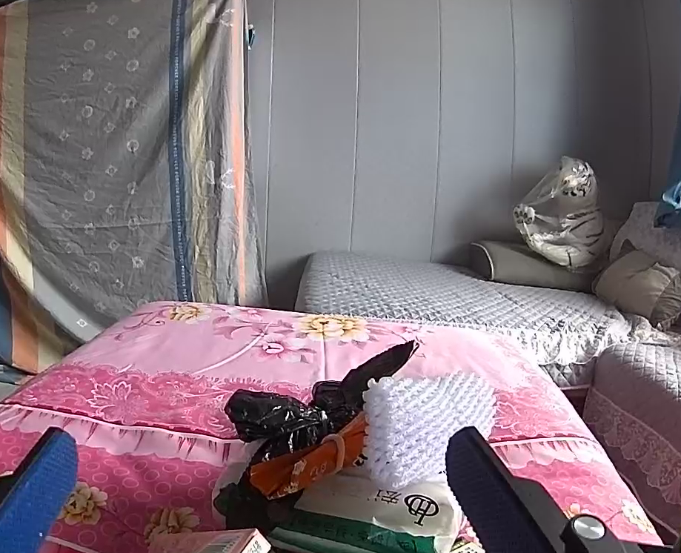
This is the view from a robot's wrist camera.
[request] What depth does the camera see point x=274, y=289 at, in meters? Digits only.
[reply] 2.13
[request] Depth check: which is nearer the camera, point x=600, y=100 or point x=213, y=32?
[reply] point x=213, y=32
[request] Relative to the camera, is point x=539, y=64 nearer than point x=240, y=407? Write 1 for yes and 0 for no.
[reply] 0
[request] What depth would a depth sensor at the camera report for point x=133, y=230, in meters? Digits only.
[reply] 1.52
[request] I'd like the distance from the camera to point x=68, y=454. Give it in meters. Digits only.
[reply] 0.09
